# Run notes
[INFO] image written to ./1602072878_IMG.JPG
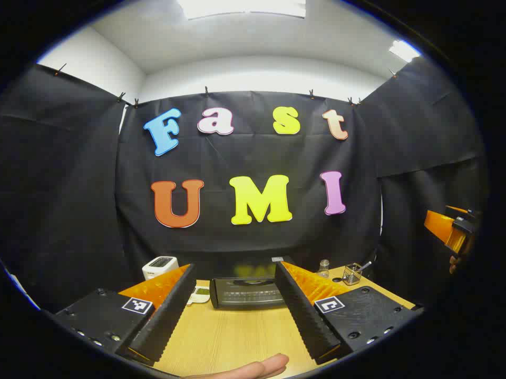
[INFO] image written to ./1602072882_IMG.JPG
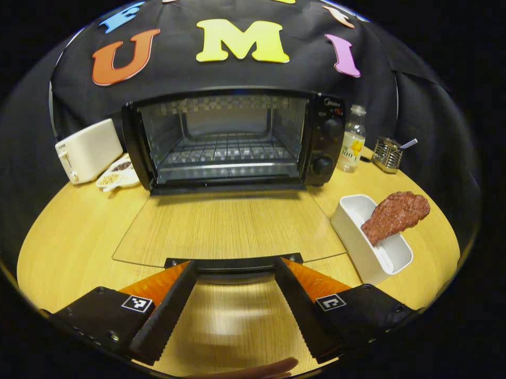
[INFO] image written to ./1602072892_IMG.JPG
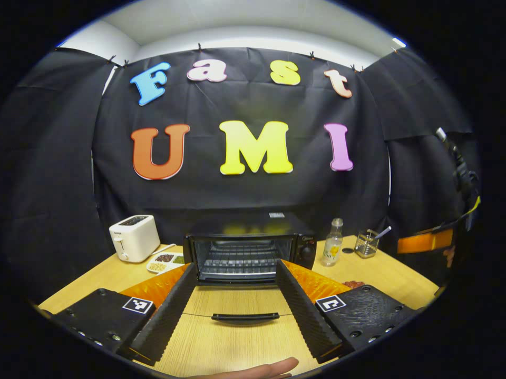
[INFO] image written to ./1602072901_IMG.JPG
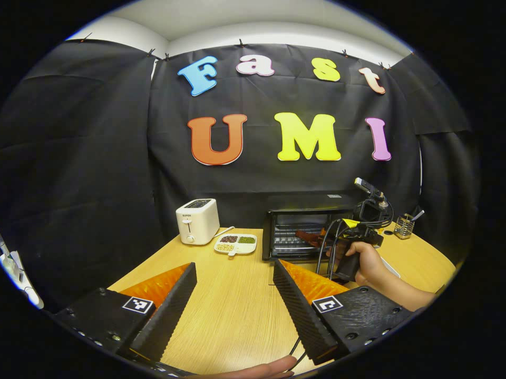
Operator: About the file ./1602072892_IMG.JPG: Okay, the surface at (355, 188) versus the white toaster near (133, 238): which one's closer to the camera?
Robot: white toaster near (133, 238)
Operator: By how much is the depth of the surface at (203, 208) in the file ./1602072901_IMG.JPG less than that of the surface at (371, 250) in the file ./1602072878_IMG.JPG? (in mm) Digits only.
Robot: 310
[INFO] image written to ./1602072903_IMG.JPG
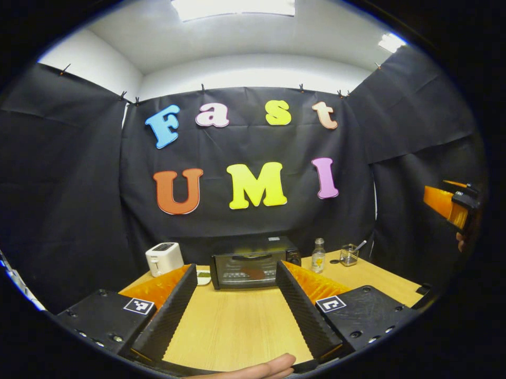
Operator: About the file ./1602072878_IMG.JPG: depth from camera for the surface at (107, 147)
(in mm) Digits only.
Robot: 633
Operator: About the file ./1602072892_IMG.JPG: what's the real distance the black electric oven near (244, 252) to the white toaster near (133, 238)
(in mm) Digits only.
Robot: 383
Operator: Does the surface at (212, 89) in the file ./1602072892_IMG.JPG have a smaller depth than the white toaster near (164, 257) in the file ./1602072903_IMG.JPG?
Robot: nope
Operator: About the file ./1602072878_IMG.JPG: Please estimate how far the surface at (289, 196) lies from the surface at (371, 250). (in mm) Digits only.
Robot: 761
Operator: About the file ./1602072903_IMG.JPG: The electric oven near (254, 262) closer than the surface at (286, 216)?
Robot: yep
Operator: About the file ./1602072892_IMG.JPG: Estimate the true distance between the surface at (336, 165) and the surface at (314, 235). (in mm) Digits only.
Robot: 543
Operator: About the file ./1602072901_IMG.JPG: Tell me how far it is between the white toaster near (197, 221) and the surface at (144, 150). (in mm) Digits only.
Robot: 498
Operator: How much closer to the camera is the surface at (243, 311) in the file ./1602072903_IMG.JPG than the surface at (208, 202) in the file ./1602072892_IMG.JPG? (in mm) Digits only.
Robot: 304
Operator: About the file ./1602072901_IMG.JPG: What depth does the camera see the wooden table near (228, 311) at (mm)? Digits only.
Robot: 272
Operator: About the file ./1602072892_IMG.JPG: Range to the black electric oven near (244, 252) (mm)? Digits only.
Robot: 527
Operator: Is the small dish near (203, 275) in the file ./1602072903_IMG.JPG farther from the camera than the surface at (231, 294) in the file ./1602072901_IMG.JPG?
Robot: yep
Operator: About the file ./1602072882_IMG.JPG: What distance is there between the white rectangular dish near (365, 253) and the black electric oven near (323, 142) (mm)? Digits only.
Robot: 179
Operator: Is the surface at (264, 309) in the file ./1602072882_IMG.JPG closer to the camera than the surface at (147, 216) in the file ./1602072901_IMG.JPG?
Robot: yep
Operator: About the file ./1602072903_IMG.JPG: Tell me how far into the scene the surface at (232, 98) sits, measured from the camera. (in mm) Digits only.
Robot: 1028
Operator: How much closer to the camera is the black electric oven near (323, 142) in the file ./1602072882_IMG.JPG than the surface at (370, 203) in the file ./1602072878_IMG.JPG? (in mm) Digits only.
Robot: 696
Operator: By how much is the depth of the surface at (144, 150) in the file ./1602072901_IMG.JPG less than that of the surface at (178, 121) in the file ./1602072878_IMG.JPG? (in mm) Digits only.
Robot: 230
